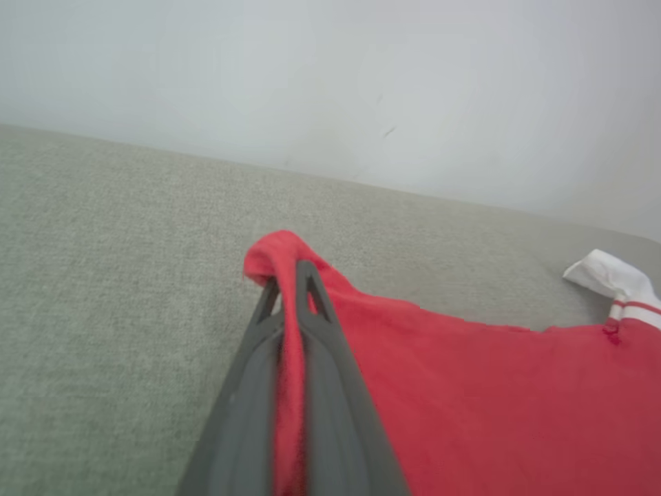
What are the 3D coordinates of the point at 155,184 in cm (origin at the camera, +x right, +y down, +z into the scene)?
(-11.0, -4.1, 19.9)

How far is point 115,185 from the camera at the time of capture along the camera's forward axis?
0.18m

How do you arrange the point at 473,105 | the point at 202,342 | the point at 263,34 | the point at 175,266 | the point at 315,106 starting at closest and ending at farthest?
the point at 202,342, the point at 175,266, the point at 263,34, the point at 315,106, the point at 473,105

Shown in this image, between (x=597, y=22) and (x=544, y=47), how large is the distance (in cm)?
6.5

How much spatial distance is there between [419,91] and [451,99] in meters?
0.04

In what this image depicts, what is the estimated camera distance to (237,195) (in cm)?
22.4

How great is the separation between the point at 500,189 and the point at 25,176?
1.895 ft

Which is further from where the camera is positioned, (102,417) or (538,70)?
(538,70)

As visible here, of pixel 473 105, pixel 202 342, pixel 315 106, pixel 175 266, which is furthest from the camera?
pixel 473 105

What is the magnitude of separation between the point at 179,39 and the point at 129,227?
260 mm

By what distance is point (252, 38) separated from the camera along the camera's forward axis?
0.34 metres

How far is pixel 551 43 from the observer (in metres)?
0.42

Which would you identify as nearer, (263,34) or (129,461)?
(129,461)

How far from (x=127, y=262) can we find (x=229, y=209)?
0.252ft

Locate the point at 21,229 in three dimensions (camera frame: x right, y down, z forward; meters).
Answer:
(-0.142, -0.009, 0.134)

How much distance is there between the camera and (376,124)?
1.413 feet

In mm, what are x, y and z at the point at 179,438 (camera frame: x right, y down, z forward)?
(-50, 63, 101)

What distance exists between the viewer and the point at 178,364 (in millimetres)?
119

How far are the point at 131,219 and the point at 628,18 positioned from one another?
0.58 metres

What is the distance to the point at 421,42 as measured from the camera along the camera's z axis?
0.38 meters

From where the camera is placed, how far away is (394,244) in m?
0.25

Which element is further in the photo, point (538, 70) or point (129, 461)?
point (538, 70)

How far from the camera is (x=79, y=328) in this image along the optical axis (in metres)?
0.11
